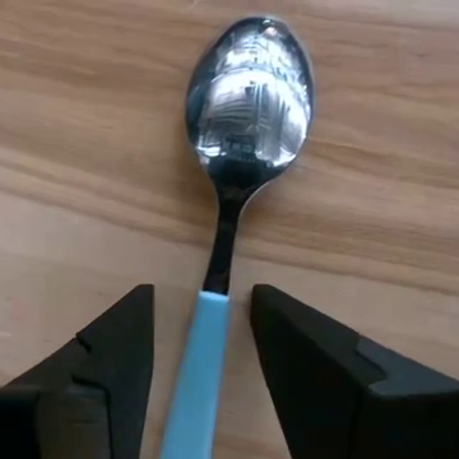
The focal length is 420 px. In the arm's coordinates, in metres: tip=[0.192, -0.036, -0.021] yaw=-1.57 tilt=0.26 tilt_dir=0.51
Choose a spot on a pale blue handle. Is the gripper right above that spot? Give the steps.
Pale blue handle: at (194, 406)
Going straight down, the gripper lands at: (211, 301)
Gap right in the image ≈ -0.004 m
Gap up in the image ≈ -0.028 m
Image right, in the arm's axes = (cos(yaw), sin(yaw)) = (cos(-1.57), sin(-1.57)) = (0.001, -1.000)
Image up, in the arm's axes = (-sin(yaw), cos(yaw)) = (1.000, 0.001)
Move = gap right × image right + gap up × image up = -0.004 × (0.001, -1.000) + (-0.028) × (1.000, 0.001) = (-0.028, 0.004) m
Goal = tip + move = (0.192, -0.036) + (-0.028, 0.004) = (0.164, -0.032) m
Distance to move = √((-0.028)² + 0.004²) = 0.028 m
Lined up (within 0.02 m)? 0.028 ≥ 0.02, so no
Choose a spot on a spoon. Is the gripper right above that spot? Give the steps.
Spoon: at (250, 94)
Going straight down, the gripper lands at: (211, 301)
Gap right in the image ≈ 0.008 m
Gap up in the image ≈ 0.051 m
Image right, in the arm's axes = (cos(yaw), sin(yaw)) = (cos(-1.57), sin(-1.57)) = (0.001, -1.000)
Image up, in the arm's axes = (-sin(yaw), cos(yaw)) = (1.000, 0.001)
Move = gap right × image right + gap up × image up = 0.008 × (0.001, -1.000) + 0.051 × (1.000, 0.001) = (0.051, -0.008) m
Goal = tip + move = (0.192, -0.036) + (0.051, -0.008) = (0.243, -0.044) m
Distance to move = √(0.051² + (-0.008)²) = 0.052 m
Lined up (within 0.02 m)? 0.052 ≥ 0.02, so no
